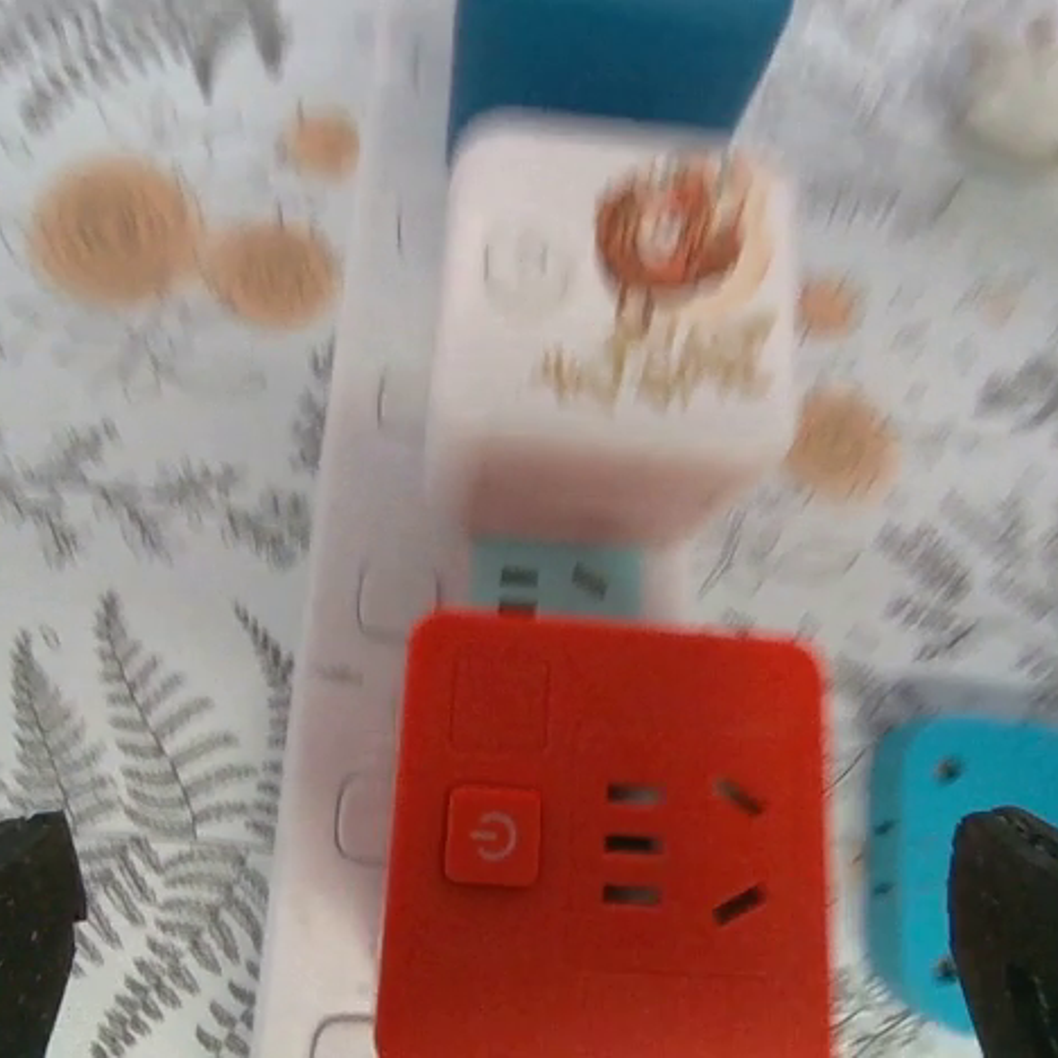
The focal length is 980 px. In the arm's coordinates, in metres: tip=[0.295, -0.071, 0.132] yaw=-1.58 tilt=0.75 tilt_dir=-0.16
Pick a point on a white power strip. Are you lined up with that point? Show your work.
White power strip: pixel (389, 559)
Going straight down, the gripper lands at: (477, 856)
Offset right in the image: about -0.012 m
Offset up in the image: about 0.056 m
Image right, in the arm's axes = (cos(yaw), sin(yaw)) = (cos(-1.58), sin(-1.58)) = (-0.009, -1.000)
Image up, in the arm's axes = (-sin(yaw), cos(yaw)) = (1.000, -0.009)
Move = offset right * image right + offset up * image up = -0.012 * (-0.009, -1.000) + 0.056 * (1.000, -0.009) = (0.056, 0.011) m
New position = tip + move = (0.295, -0.071) + (0.056, 0.011) = (0.351, -0.060) m
Length of the move = sqrt(0.056^2 + 0.011^2) = 0.057 m
Lined up (within 0.02 m)? 0.057 >= 0.02, so no
